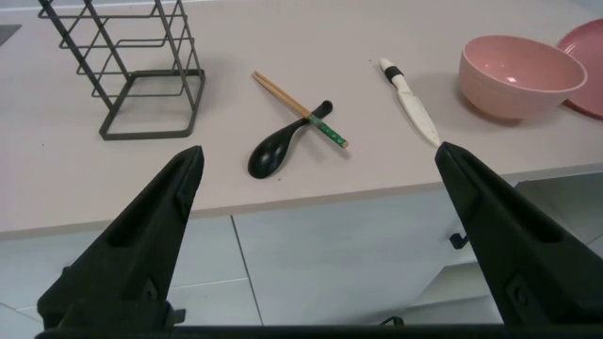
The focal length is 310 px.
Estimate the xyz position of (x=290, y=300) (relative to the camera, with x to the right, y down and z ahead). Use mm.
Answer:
(-18, 257, 624)

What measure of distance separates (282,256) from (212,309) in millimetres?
247

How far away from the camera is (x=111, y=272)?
7.0cm

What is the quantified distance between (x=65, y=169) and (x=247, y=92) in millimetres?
259

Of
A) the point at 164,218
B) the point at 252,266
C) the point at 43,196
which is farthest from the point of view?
the point at 252,266

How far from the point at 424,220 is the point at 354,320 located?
55.7cm

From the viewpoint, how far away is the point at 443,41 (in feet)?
1.980

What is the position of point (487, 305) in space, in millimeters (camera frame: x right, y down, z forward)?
(621, 433, 1005)

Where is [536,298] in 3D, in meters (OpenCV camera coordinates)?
(0.058, 0.030, 0.074)

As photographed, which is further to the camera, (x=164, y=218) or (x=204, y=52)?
(x=204, y=52)

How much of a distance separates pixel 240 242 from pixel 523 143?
394mm

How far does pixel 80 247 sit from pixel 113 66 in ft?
1.056

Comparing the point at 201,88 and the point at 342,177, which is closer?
the point at 342,177

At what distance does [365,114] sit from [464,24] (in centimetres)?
42.7

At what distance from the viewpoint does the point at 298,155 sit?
1.243 ft

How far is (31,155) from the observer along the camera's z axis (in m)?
0.388

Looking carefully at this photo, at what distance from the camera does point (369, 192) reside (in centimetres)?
34.4

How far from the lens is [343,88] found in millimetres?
486

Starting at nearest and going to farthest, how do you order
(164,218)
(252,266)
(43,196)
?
(164,218)
(43,196)
(252,266)

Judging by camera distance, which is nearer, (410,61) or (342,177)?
(342,177)

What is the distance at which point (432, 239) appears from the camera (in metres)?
0.501

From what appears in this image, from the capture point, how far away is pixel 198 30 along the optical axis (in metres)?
0.634

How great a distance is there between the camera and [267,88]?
0.473 meters
